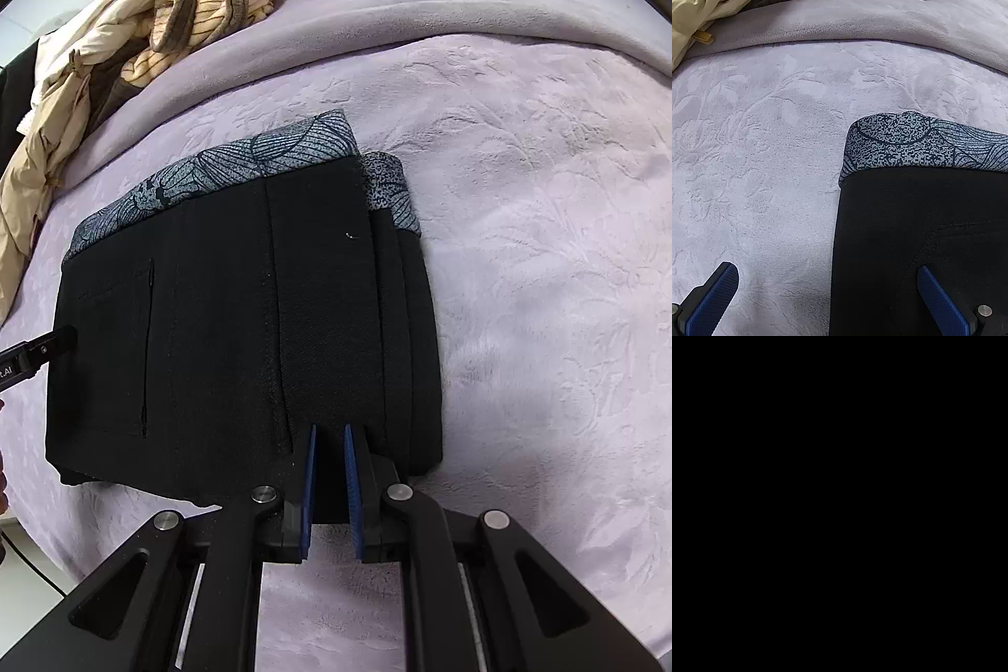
(1) Calculate the distance from the spot at column 952, row 302 to the lilac blanket at column 727, row 159. Don't use digits.
Solution: Nineteen centimetres.
(2) I'd like the distance from the camera to the lilac blanket at column 727, row 159. Don't use digits.
Solution: Eighteen centimetres.
(3) Between the spot at column 956, row 106 and the spot at column 888, row 103, how far is it? Don't use digits.
Solution: Seven centimetres.
(4) The spot at column 730, row 258 or the spot at column 888, row 103, which one's closer?
Solution: The spot at column 730, row 258.
(5) what is distance between the spot at column 923, row 100 and the spot at column 730, row 258
Don't use digits.
Solution: Twenty-two centimetres.
(6) Which is nearer to the camera, would you say: the spot at column 923, row 100 or the spot at column 913, row 214?
Solution: The spot at column 913, row 214.
